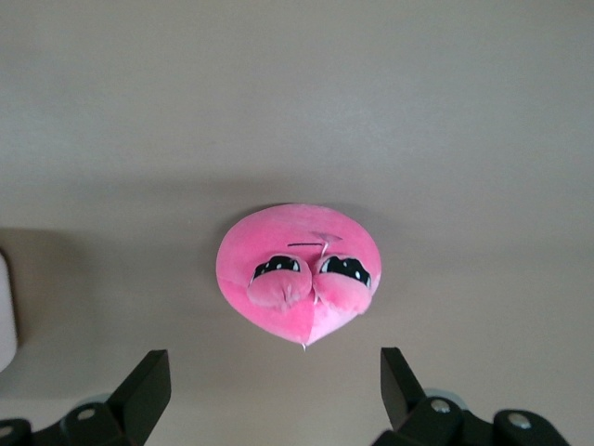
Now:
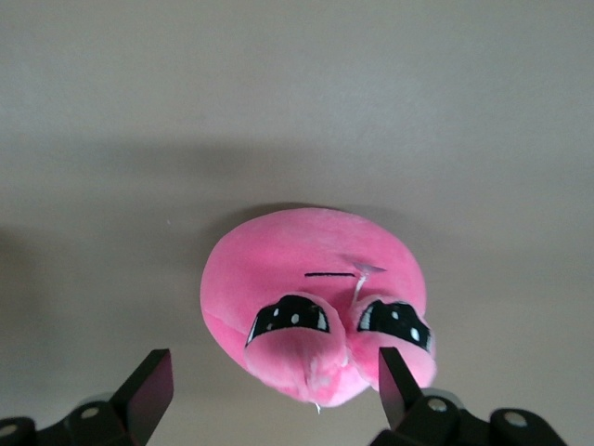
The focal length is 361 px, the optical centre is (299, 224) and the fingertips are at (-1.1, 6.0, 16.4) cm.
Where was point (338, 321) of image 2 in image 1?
[307, 267]
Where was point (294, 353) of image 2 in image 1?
[277, 283]
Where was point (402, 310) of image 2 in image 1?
[350, 262]
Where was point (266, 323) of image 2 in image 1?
[261, 270]
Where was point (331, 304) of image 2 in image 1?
[304, 259]
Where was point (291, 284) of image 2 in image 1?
[278, 251]
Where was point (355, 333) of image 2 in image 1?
[318, 274]
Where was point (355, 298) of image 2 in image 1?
[321, 258]
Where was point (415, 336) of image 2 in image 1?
[357, 276]
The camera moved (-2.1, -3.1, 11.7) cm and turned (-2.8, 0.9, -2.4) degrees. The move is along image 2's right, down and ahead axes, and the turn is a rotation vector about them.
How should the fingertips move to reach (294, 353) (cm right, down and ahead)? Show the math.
Match in image 1: (277, 283)
Lens distortion: small
With the camera's turn undone = (277, 283) rotated by (2.8, -0.9, 2.4) degrees = (269, 264)
Disparity in y = 264 − 353 = -89 px
Pixels from centre = 264 − 224 = 40 px
Depth = (focal length × move down − pixels from centre × move ahead) ÷ disparity = (361 × (-3.1) − 40 × 11.7) ÷ (-89) = (-1119.1 − 468) ÷ (-89) = -1587.1 ÷ (-89) = 17.8 cm
Right of the camera = (x − centre x) × depth ÷ focal length = (294 − 299) × 17.8 ÷ 361 = -0.2 cm
Down from the camera = (y − centre y) × depth ÷ focal length = (353 − 224) × 17.8 ÷ 361 = 6.4 cm
From the fingertips = (right, down, depth) − fingertips = (-0.2, 6.4, 17.8) − (-1.1, 6.0, 16.4) = (0.9, 0.4, 1.4) cm
If I closed now, would that point be between the fingertips? maybe
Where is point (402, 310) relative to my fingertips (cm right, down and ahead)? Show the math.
Match in image 1: (350, 262)
Lens distortion: small
With the camera's turn undone = (350, 262) rotated by (2.8, -0.9, 2.4) degrees = (343, 246)
Disparity in y = 246 − 310 = -64 px
Pixels from centre = 246 − 224 = 22 px
Depth = (focal length × move down − pixels from centre × move ahead) ÷ disparity = (361 × (-3.1) − 22 × 11.7) ÷ (-64) = (-1119.1 − 257.4) ÷ (-64) = -1376.5 ÷ (-64) = 21.5 cm
Right of the camera = (x − centre x) × depth ÷ focal length = (402 − 299) × 21.5 ÷ 361 = 6.1 cm
Down from the camera = (y − centre y) × depth ÷ focal length = (310 − 224) × 21.5 ÷ 361 = 5.1 cm
From the fingertips = (right, down, depth) − fingertips = (6.1, 5.1, 21.5) − (-1.1, 6.0, 16.4) = (7.2, -0.9, 5.1) cm
If I closed now, would that point be between the fingertips? no
